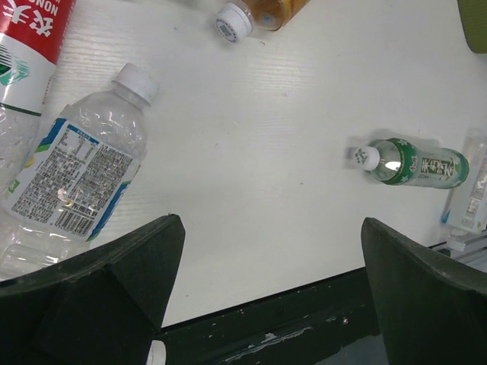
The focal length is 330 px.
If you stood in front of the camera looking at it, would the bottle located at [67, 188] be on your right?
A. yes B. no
A. yes
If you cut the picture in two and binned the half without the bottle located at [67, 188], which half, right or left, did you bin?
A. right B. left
A. right
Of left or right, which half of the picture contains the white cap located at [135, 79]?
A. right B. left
B. left
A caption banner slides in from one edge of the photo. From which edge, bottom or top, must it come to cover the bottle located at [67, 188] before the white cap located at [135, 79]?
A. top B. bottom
B. bottom
